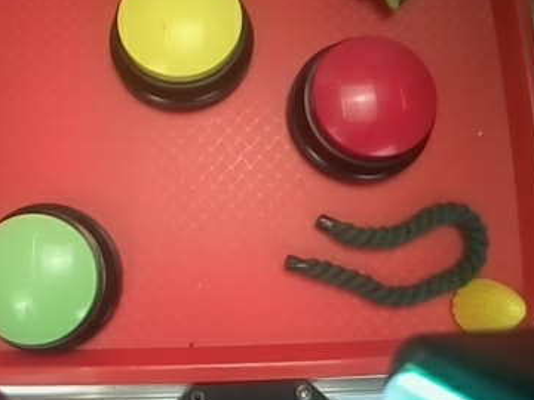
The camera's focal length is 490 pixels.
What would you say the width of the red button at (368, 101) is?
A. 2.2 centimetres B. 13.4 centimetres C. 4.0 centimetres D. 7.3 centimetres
D
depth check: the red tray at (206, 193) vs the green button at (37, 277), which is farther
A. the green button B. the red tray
B
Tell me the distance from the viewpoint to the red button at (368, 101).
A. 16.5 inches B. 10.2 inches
B
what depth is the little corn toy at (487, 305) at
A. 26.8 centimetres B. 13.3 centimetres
A
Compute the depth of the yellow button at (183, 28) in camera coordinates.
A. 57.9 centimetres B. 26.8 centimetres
B
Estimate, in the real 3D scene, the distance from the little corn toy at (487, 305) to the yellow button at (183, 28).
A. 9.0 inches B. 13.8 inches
A
